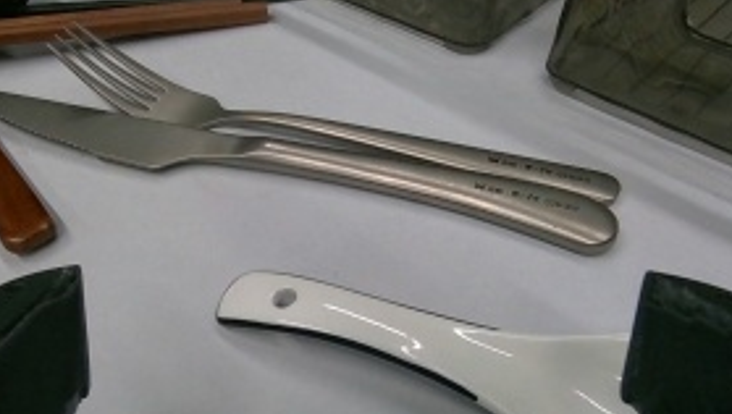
**Question:** So is the spot at pixel (358, 103) further from the camera than 40 cm, would you say? (Y/N)
**Answer:** N

**Question:** In terms of distance to the camera, which is greater: the glossy white ceramic spoon near (476, 365) or the serrated steel knife near (266, 150)?
**Answer:** The serrated steel knife

**Question:** Depth to the spot at pixel (192, 229), please. (Unit: cm)
**Answer:** ~17 cm

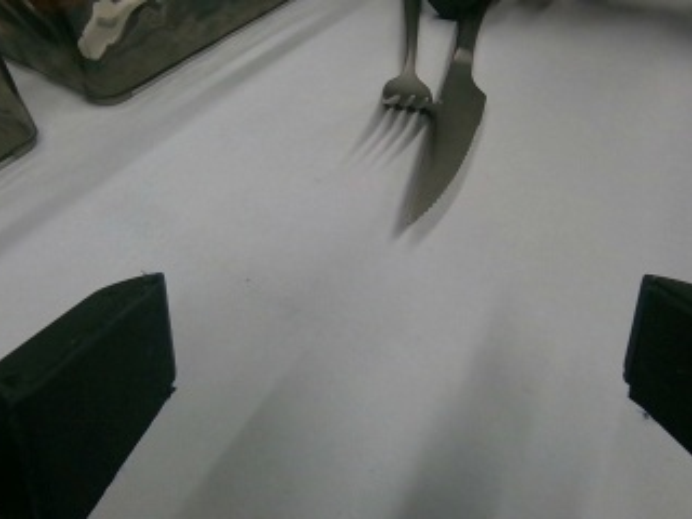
**Question:** So is the fork near (407, 91) further from the camera than 12 cm, would you say? (Y/N)
**Answer:** Y

**Question:** In terms of distance to the camera, which is greater: the spot at pixel (290, 396) or the spot at pixel (59, 489)?
**Answer:** The spot at pixel (290, 396)

**Question:** Depth to the spot at pixel (468, 303), please. (Unit: cm)
**Answer:** ~16 cm

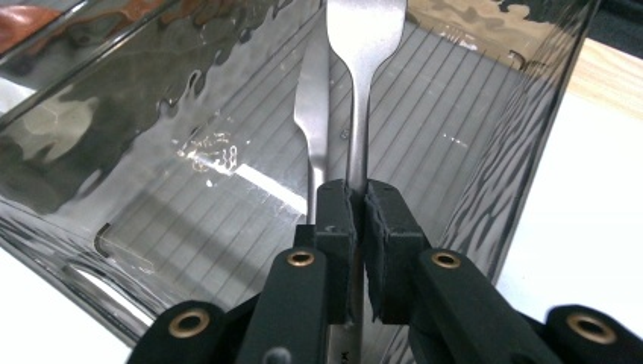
**Question:** So is the metal utensil near (363, 46) further from the camera than 5 cm, would you say? (Y/N)
**Answer:** Y

**Question:** In terms of distance to the camera, which is greater: the spot at pixel (246, 149) or the spot at pixel (439, 44)?
**Answer:** The spot at pixel (439, 44)

**Question:** Depth to the spot at pixel (552, 220), please. (Unit: cm)
**Answer:** ~18 cm

